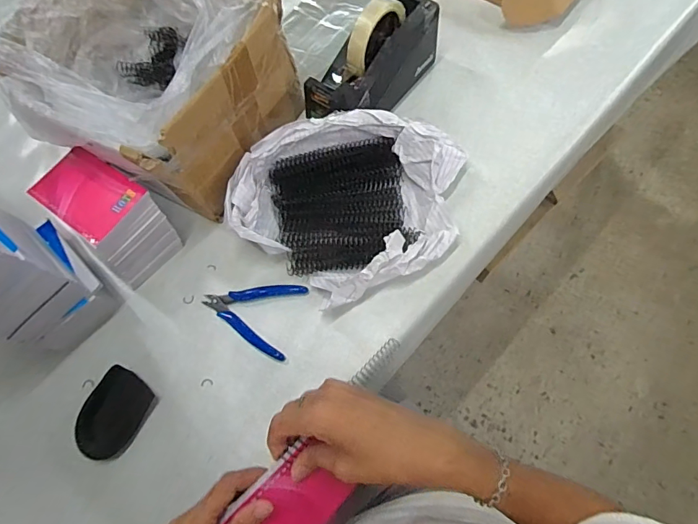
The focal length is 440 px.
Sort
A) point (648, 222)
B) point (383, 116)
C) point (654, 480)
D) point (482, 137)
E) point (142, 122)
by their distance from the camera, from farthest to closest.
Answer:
1. point (648, 222)
2. point (654, 480)
3. point (482, 137)
4. point (383, 116)
5. point (142, 122)

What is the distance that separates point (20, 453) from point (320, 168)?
1.569 feet

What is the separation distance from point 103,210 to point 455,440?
1.399 ft

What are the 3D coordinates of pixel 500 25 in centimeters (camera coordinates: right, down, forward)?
(22.3, -34.7, 66.2)

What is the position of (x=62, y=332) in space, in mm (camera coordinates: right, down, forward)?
(-326, 80, 493)

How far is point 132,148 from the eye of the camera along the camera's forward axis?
43.1 cm

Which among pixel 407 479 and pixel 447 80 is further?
pixel 447 80

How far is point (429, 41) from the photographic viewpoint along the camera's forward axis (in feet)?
1.939

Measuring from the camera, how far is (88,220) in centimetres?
47.4

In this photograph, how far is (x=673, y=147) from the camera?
1555 millimetres

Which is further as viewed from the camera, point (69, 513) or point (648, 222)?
point (648, 222)

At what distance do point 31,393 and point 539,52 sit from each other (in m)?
0.792

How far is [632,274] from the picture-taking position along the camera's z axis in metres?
1.369

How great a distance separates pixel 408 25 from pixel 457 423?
3.466 ft

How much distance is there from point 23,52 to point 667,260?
163.8 centimetres

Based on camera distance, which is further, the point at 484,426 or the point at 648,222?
the point at 648,222

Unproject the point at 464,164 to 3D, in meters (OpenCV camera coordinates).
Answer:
(0.146, -0.123, 0.565)

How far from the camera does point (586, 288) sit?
135.9 cm

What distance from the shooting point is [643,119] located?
1602 millimetres

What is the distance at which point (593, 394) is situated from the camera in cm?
124.9

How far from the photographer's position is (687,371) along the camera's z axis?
1.240 m

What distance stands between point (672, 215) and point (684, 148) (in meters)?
0.285

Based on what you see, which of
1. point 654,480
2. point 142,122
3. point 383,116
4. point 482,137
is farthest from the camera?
point 654,480
